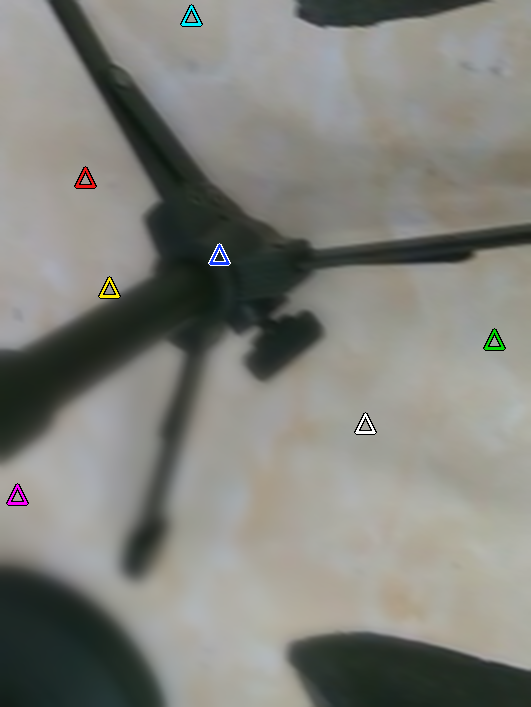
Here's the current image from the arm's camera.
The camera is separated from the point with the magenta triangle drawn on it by 36 cm.
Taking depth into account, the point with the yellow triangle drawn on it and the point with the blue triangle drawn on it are 8 cm apart.
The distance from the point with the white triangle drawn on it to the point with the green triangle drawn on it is 5 cm.
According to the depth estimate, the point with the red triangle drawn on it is 30 cm from the camera.
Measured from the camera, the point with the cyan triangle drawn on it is 27 cm away.
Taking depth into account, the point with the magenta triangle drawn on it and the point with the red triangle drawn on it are 12 cm apart.
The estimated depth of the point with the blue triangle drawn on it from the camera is 25 cm.
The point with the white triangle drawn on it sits 30 cm from the camera.
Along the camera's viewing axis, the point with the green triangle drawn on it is 28 cm out.
